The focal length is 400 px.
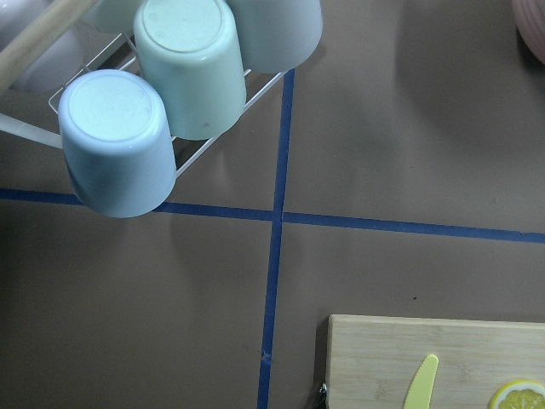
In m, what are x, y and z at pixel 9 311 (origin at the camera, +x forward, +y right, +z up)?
(0.361, -0.241, -0.096)

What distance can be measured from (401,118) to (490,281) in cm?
17.2

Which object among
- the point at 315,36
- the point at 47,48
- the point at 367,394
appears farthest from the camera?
the point at 367,394

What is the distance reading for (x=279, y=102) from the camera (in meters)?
0.369

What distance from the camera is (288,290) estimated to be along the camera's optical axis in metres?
0.365

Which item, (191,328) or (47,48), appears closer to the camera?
(47,48)

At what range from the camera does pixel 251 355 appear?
0.363 m

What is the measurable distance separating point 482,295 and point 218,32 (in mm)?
322

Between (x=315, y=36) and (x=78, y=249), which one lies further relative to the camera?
(x=78, y=249)

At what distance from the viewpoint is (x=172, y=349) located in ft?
1.186

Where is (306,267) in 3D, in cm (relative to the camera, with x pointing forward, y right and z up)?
(36.5, 3.1, -5.6)

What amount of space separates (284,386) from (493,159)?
28.5 cm

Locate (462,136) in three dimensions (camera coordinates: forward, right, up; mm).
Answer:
(370, 177, 65)

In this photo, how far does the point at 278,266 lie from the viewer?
0.365 metres

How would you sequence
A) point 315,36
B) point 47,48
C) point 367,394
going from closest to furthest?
1. point 47,48
2. point 315,36
3. point 367,394

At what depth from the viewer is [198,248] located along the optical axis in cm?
36.5

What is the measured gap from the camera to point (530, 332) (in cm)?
35.2

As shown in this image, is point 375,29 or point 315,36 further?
point 375,29

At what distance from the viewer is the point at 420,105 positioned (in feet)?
1.213

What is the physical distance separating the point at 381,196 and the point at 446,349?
0.148 m

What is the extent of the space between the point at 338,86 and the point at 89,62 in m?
0.230

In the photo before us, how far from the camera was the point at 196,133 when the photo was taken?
0.270m

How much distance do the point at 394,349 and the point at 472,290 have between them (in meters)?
0.092
